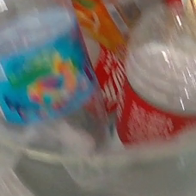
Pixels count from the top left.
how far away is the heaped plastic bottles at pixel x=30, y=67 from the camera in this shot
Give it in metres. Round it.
The heaped plastic bottles at pixel x=30, y=67 sits about 0.19 metres away.
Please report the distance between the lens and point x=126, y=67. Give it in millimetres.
211 millimetres from the camera.
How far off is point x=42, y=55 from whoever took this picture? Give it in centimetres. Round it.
I'd estimate 19 centimetres.
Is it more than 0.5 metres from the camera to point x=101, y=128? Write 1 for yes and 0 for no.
0
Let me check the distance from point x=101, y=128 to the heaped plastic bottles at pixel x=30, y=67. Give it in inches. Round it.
That's roughly 3 inches.
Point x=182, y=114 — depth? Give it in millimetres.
Roughly 197 millimetres.
